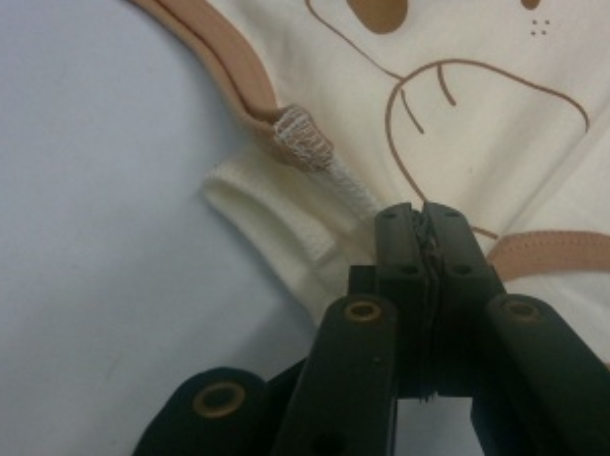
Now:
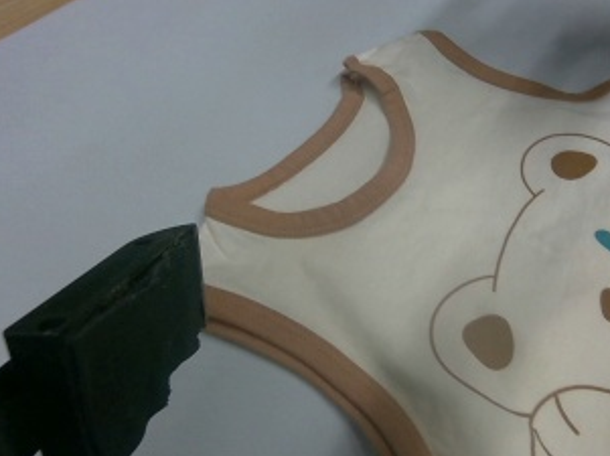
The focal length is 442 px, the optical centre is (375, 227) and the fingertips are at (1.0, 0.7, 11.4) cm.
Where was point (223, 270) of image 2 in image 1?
out of view
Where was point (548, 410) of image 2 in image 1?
[426, 77]
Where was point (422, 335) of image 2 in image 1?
out of view
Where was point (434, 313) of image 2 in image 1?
out of view
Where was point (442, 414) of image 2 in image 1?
[293, 50]
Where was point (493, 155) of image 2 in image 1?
out of view
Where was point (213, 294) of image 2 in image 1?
out of view
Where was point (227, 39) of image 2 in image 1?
out of view
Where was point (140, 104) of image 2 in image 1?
out of view
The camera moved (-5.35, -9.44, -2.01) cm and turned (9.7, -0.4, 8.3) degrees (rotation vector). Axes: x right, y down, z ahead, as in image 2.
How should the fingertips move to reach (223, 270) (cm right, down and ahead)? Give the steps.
In image 1: out of view, so can't triangulate
Depth by eye ≈ 18.8 cm
Right of the camera = (x - centre x) · depth / focal length = (223 - 375) · 18.8 / 442 = -6.5 cm
Down from the camera = (y - centre y) · depth / focal length = (270 - 227) · 18.8 / 442 = 1.8 cm
Offset = (right, down, depth) - fingertips = (-6.5, 1.8, 18.8) - (1.0, 0.7, 11.4) = (-7.5, 1.1, 7.4) cm
If I closed now, would that point be between the fingertips? no
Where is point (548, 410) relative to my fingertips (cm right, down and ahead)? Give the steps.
In image 1: (426, 77)
Lens distortion: small
Corrected for the turn = (426, 77) rotated by (-9.7, 0.4, -8.3) degrees = (411, 151)
Disparity in y = 151 - 410 = -259 px
Pixels from centre = 151 - 227 = -76 px
Depth = (focal length · move down - pixels from centre · move ahead) / disparity = (442 · (-9.44) - (-76) · (-2.01)) / (-259) = (-4172.48 - 152.76) / (-259) = -4325.24 / (-259) = 16.7 cm
Right of the camera = (x - centre x) · depth / focal length = (548 - 375) · 16.7 / 442 = 6.5 cm
Down from the camera = (y - centre y) · depth / focal length = (410 - 227) · 16.7 / 442 = 6.9 cm
Offset = (right, down, depth) - fingertips = (6.5, 6.9, 16.7) - (1.0, 0.7, 11.4) = (5.5, 6.2, 5.3) cm
If I closed now, would that point be between the fingertips? no
